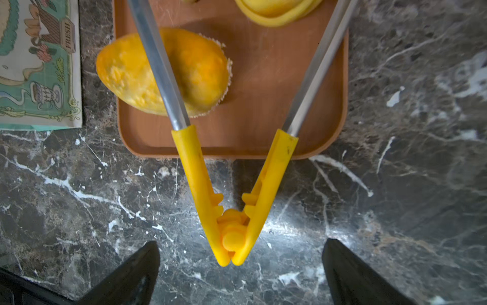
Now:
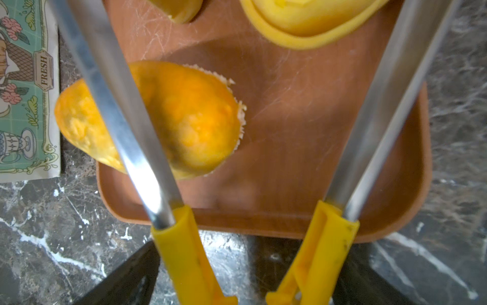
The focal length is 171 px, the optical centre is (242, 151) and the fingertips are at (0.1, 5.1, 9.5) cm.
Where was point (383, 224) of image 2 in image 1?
[317, 147]
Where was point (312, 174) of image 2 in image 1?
[279, 120]
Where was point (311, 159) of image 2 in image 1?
[278, 109]
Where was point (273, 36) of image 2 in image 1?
[251, 16]
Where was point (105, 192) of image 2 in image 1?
[124, 134]
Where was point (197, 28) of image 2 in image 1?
[200, 7]
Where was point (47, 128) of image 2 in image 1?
[71, 85]
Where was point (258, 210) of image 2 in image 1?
[240, 145]
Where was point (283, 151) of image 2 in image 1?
[259, 103]
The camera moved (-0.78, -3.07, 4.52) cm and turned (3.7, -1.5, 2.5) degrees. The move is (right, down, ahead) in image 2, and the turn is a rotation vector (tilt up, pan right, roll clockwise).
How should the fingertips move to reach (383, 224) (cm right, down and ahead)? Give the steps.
Same point in image 1: (317, 147)
Lens distortion: small
Corrected for the turn = (317, 147) rotated by (-3.7, 1.5, -2.5) degrees = (322, 155)
Disparity in y = 155 - 224 = -69 px
Pixels from centre = 155 - 151 = 4 px
Depth = (focal length * move down - pixels from centre * move ahead) / disparity = (171 * (-3.07) - 4 * 4.52) / (-69) = (-524.97 - 18.08) / (-69) = -543.05 / (-69) = 7.9 cm
Right of the camera ~ 6.5 cm
Down from the camera ~ 3.1 cm
From the fingertips = (right, down, depth) - fingertips = (6.5, 3.1, 7.9) - (0.1, 5.1, 9.5) = (6.4, -2.0, -1.6) cm
Between the fingers? no
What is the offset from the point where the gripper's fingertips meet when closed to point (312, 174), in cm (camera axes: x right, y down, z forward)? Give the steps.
Same point in image 1: (279, 120)
Lens distortion: small, but non-square pixels can throw off triangulation
Estimated depth ~ 10.3 cm
Right of the camera = (x - centre x) * depth / focal length = (312 - 242) * 10.3 / 171 = 4.2 cm
Down from the camera = (y - centre y) * depth / focal length = (174 - 151) * 10.3 / 171 = 1.4 cm
From the fingertips = (right, down, depth) - fingertips = (4.2, 1.4, 10.3) - (0.1, 5.1, 9.5) = (4.1, -3.7, 0.8) cm
Between the fingers? no
